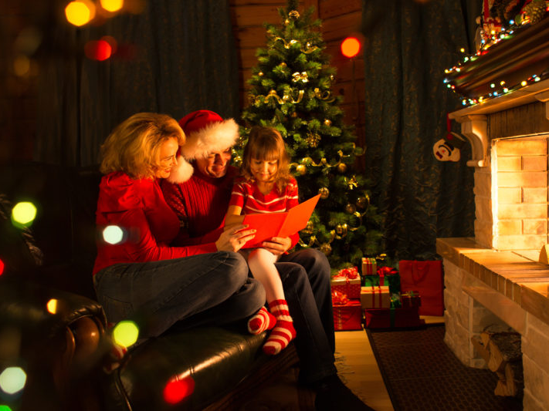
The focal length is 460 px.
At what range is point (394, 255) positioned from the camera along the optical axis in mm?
3312

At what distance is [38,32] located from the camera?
3.61 m

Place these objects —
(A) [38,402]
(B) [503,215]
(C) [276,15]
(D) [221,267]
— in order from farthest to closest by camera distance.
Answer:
(C) [276,15] → (B) [503,215] → (D) [221,267] → (A) [38,402]

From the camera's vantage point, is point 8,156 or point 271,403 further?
point 8,156

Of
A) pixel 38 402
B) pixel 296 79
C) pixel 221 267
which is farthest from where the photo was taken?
pixel 296 79

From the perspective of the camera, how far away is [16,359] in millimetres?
1195

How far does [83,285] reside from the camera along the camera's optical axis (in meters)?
1.80

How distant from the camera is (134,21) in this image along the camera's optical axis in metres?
3.59

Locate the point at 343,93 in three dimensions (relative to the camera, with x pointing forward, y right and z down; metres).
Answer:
(3.56, 0.54, -0.87)

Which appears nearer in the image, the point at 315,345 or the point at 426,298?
the point at 315,345

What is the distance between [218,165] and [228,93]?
5.72 feet

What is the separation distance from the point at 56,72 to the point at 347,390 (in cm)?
329

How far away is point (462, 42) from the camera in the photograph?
3002mm

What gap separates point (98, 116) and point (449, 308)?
9.57 feet

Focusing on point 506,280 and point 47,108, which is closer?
point 506,280

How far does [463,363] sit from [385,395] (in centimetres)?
48

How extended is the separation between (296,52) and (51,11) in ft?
7.04

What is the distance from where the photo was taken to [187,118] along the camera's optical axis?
2104 millimetres

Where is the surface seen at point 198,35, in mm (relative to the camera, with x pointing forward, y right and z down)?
(3573, -588, -1321)

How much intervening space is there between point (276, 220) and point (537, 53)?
1.02 metres

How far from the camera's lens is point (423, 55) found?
3161mm

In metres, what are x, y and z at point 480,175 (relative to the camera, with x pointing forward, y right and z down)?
(2.20, 1.00, -0.15)

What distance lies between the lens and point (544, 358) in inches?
57.8
